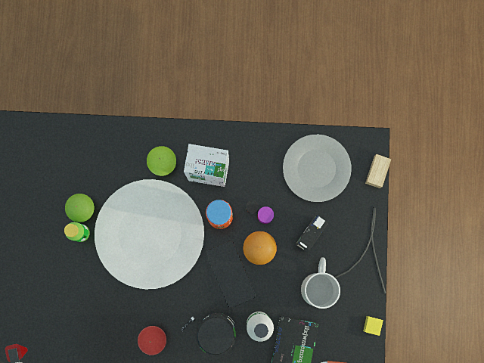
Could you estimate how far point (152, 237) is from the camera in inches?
72.18

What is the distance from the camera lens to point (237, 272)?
181.8 cm

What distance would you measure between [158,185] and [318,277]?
45.2 centimetres

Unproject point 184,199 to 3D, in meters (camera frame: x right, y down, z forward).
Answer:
(-0.142, 0.044, 1.836)

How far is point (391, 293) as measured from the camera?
2489mm

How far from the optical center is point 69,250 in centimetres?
183.3

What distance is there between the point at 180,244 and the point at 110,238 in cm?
17.0

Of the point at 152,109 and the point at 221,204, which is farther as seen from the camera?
the point at 152,109

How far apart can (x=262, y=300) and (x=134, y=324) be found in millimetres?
315

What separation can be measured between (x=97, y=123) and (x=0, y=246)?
0.385m

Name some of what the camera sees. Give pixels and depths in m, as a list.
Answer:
- box (206, 165): 1.698 m
- bottle (76, 231): 1.728 m

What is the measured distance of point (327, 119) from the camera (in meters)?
2.565

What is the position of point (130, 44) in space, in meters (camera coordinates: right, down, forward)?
(-0.388, -0.477, 2.600)

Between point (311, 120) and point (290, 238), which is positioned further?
point (311, 120)

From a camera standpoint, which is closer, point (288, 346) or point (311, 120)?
point (288, 346)

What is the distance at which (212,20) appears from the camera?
2611 mm

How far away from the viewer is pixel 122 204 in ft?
6.029

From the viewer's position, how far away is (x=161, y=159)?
1795 mm
